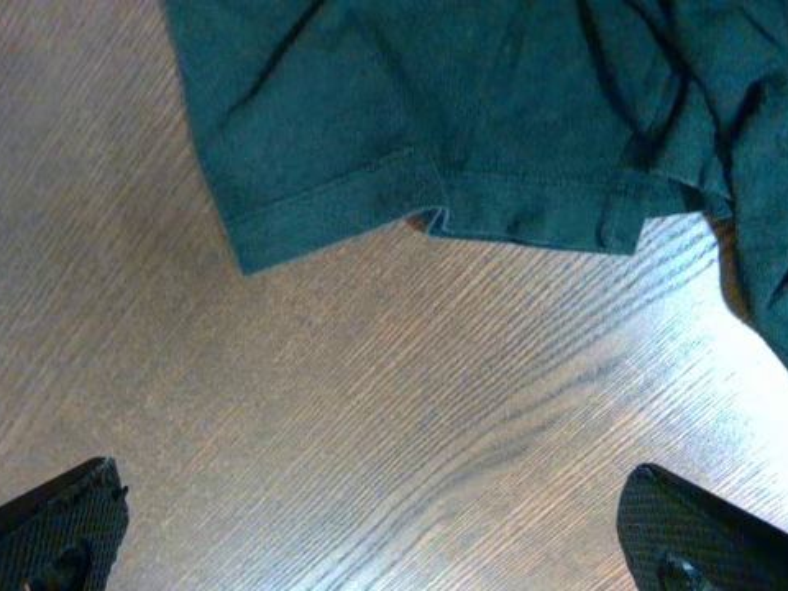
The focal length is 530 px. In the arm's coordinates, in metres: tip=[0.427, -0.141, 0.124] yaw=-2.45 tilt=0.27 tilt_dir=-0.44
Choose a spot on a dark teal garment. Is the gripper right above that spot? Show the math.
Dark teal garment: at (545, 122)
Where the gripper would land: (409, 319)
Error right in the image: about 0.049 m
Error up in the image: about 0.078 m
Image right, in the arm's axes = (cos(yaw), sin(yaw)) = (cos(-2.45), sin(-2.45)) = (-0.770, -0.638)
Image up, in the arm's axes = (-sin(yaw), cos(yaw)) = (0.638, -0.770)
Move = error right * image right + error up * image up = 0.049 * (-0.770, -0.638) + 0.078 * (0.638, -0.770) = (0.012, -0.091) m
New position = tip + move = (0.427, -0.141) + (0.012, -0.091) = (0.439, -0.232) m
Distance to move = sqrt(0.012^2 + (-0.091)^2) = 0.092 m
Lined up (within 0.02 m)? 0.092 >= 0.02, so no
